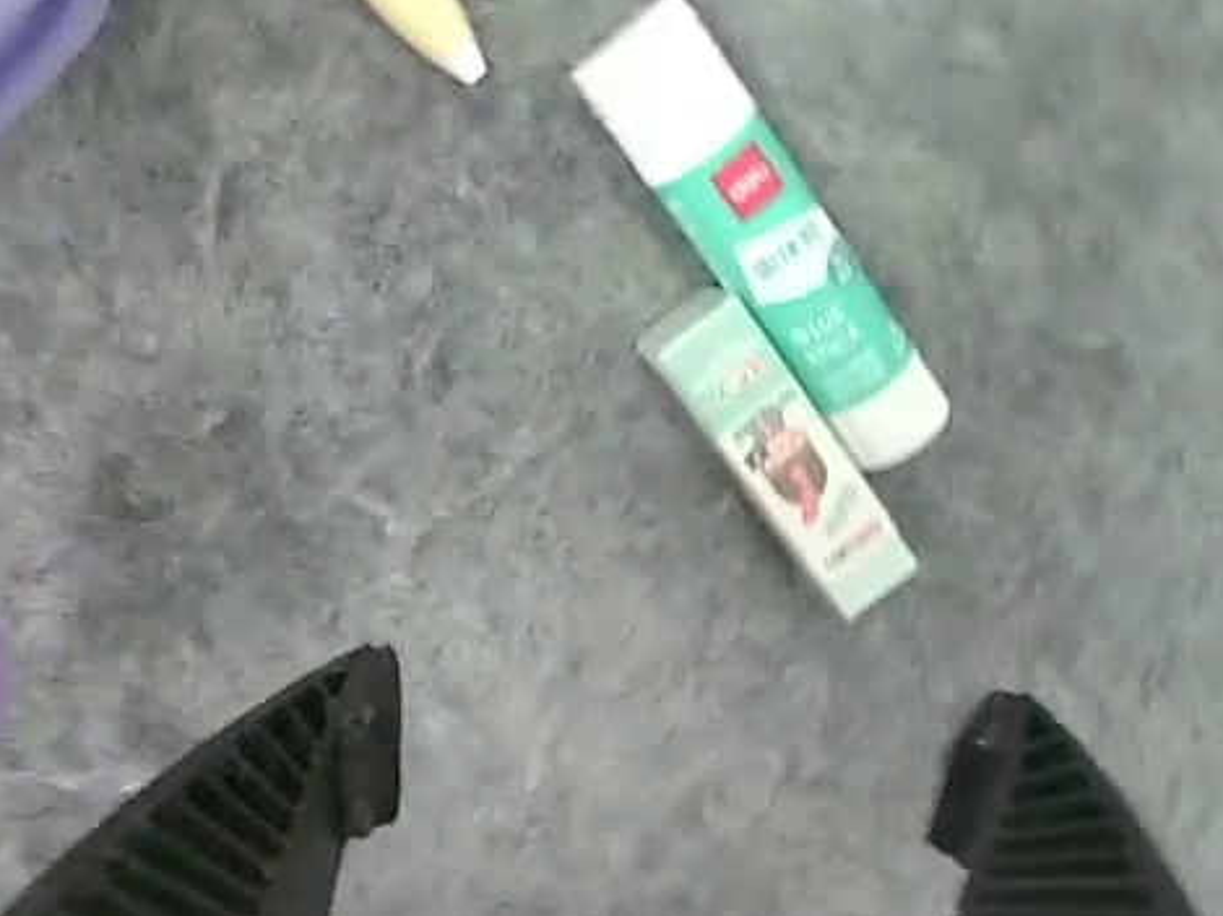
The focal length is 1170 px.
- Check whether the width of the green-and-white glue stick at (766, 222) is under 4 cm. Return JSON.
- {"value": true}
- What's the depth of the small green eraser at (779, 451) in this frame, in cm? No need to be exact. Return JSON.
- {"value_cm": 19}
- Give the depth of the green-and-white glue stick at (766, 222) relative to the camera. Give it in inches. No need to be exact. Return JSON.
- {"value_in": 7}
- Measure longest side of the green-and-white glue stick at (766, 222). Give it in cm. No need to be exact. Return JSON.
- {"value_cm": 8}
